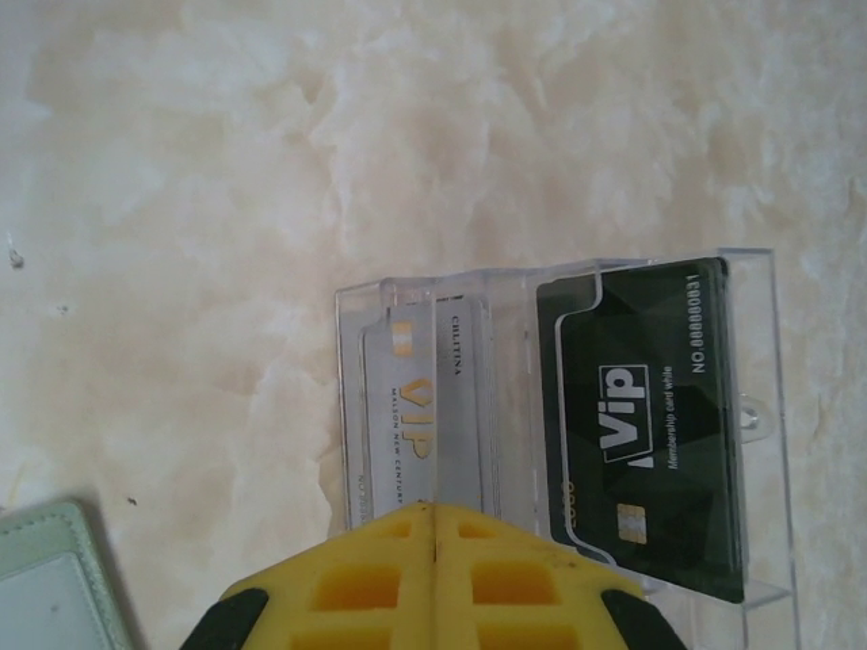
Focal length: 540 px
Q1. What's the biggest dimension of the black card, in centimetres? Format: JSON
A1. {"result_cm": 9}

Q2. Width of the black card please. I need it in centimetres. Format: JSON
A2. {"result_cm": 5}

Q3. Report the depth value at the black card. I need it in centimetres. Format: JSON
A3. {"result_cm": 16}

